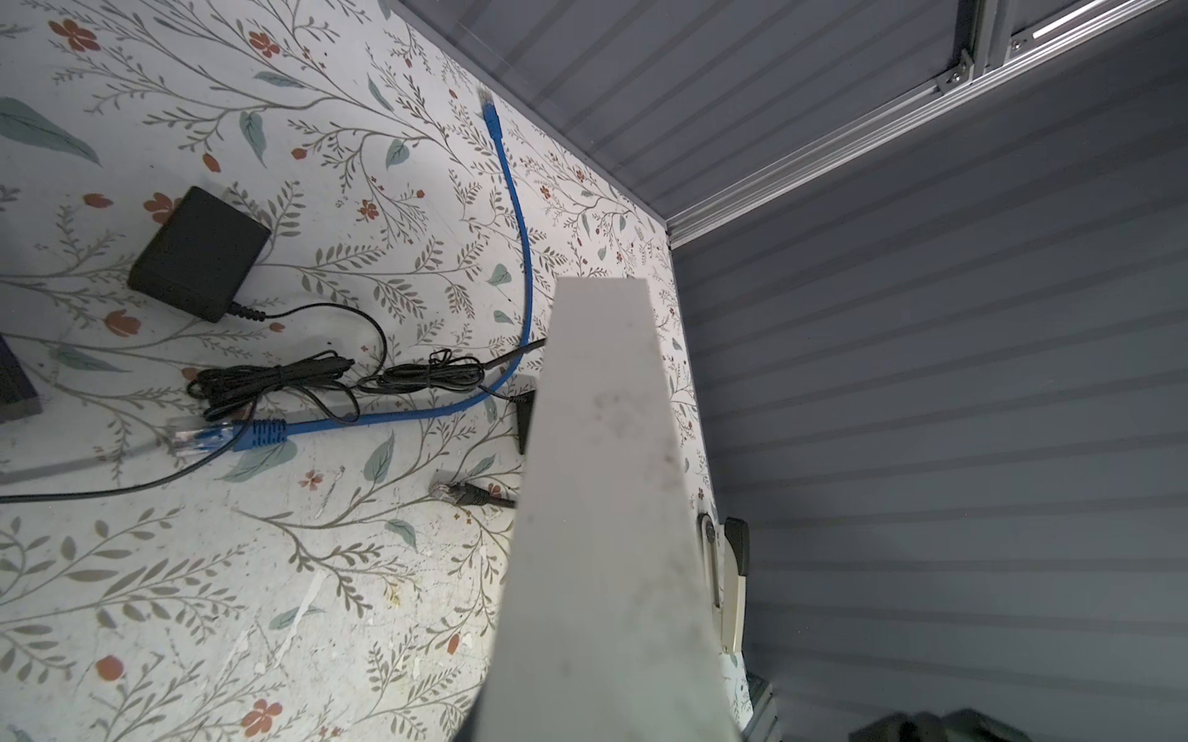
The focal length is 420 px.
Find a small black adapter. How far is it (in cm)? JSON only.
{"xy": [195, 261], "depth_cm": 19.5}
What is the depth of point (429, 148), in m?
0.357
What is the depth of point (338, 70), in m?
0.306
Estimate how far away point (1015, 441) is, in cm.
49.6
